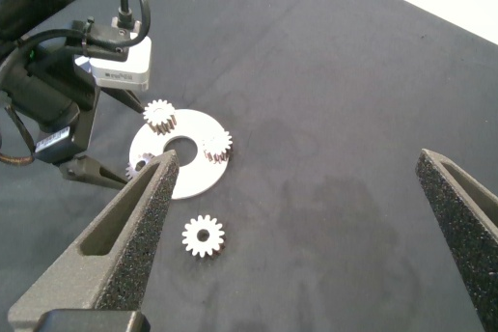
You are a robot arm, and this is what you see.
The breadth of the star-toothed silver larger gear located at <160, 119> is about 3.8 centimeters.
